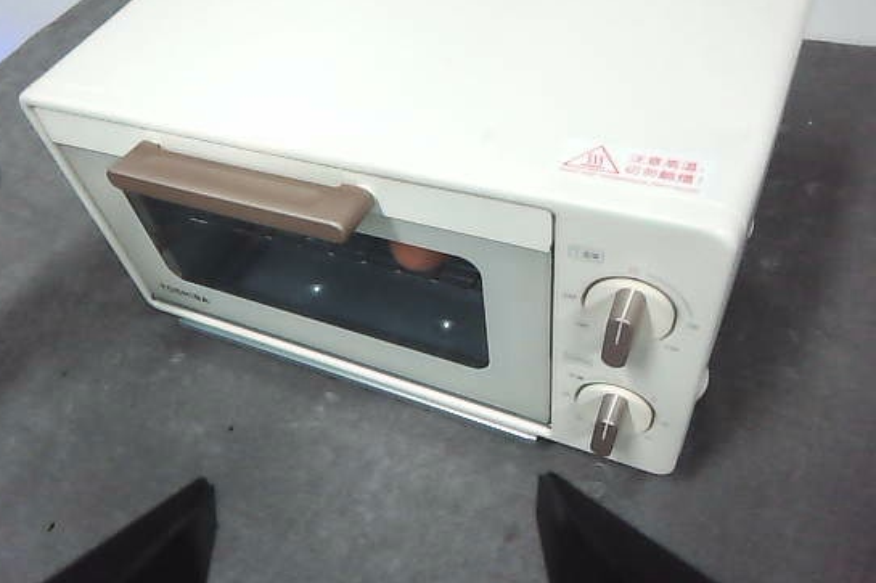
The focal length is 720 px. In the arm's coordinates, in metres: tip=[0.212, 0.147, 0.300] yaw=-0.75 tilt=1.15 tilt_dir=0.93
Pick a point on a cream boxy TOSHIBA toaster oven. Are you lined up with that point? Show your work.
Cream boxy TOSHIBA toaster oven: at (378, 121)
Spot straight below the gripper: below the picture
Offset right in the picture ≈ -0.012 m
Offset up in the picture ≈ 0.220 m
Picture right, in the arm's axes = (cos(yaw), sin(yaw)) = (cos(-0.75), sin(-0.75)) = (0.732, -0.682)
Picture up, in the arm's axes = (-sin(yaw), cos(yaw)) = (0.682, 0.732)
Move = offset right × picture right + offset up × picture up = -0.012 × (0.732, -0.682) + 0.220 × (0.682, 0.732) = (0.141, 0.169) m
New position = tip + move = (0.212, 0.147) + (0.141, 0.169) = (0.353, 0.316) m
Distance to move = √(0.141² + 0.169²) = 0.220 m
Lined up (within 0.02 m)? 0.220 ≥ 0.02, so no
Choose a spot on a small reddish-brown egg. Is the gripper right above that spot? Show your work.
Small reddish-brown egg: at (413, 256)
Spot straight below the gripper: below the picture
Offset right in the picture ≈ -0.010 m
Offset up in the picture ≈ 0.210 m
Picture right, in the arm's axes = (cos(yaw), sin(yaw)) = (cos(-0.75), sin(-0.75)) = (0.732, -0.682)
Picture up, in the arm's axes = (-sin(yaw), cos(yaw)) = (0.682, 0.732)
Move = offset right × picture right + offset up × picture up = -0.010 × (0.732, -0.682) + 0.210 × (0.682, 0.732) = (0.136, 0.161) m
New position = tip + move = (0.212, 0.147) + (0.136, 0.161) = (0.348, 0.308) m
Distance to move = √(0.136² + 0.161²) = 0.211 m
Lined up (within 0.02 m)? 0.211 ≥ 0.02, so no
